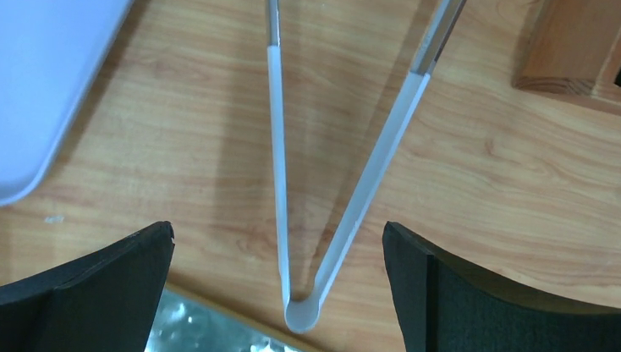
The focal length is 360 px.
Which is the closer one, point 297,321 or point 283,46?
point 283,46

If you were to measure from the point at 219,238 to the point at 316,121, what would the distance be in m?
0.083

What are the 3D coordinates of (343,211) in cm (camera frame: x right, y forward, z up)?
(1.8, 20.3, -2.0)

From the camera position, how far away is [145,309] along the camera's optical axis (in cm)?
12.0

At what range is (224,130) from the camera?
0.183 meters

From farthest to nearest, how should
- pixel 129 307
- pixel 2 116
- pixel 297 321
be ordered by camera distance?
pixel 297 321
pixel 2 116
pixel 129 307

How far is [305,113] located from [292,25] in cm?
4.2

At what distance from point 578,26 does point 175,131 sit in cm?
18.7

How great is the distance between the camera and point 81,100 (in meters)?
0.164

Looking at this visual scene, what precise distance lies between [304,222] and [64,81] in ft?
0.450

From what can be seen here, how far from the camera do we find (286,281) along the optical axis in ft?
0.676

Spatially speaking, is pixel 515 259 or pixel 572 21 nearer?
pixel 572 21

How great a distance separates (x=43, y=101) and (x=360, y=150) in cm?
15.7

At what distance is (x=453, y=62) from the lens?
0.187 metres

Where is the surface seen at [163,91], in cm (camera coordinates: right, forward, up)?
(-7.1, 17.4, 4.1)

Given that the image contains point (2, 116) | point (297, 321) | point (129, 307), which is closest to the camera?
point (129, 307)

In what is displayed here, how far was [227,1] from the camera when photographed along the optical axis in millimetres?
166

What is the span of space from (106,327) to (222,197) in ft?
0.339

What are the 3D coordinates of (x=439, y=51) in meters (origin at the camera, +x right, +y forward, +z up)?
(0.064, 0.184, 0.062)

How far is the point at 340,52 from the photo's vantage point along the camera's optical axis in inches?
7.04

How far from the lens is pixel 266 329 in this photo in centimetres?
21.7

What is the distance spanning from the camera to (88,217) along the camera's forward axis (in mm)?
187

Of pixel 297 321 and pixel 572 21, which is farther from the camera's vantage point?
pixel 297 321
